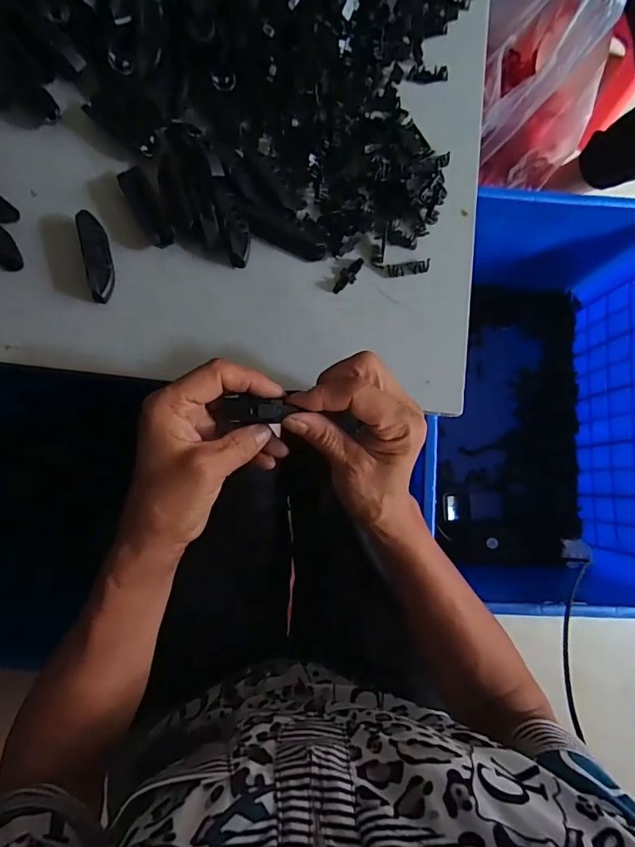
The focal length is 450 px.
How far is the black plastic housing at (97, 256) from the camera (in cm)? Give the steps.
Edge pixels: (85, 210), (105, 304)
Actual size: about 7.6 cm
Apparent size = sqrt((105 - 85)^2 + (304 - 210)^2) = 96 px
Distance = focal length * actual size / apparent size = 450 * 7.6 / 96 = 35.6 cm
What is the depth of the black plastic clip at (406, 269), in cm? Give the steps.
Edge pixels: (384, 272), (430, 265)
Actual size: about 3.8 cm
Apparent size = sqrt((430 - 384)^2 + (272 - 265)^2) = 47 px
Distance = focal length * actual size / apparent size = 450 * 3.8 / 47 = 36.4 cm
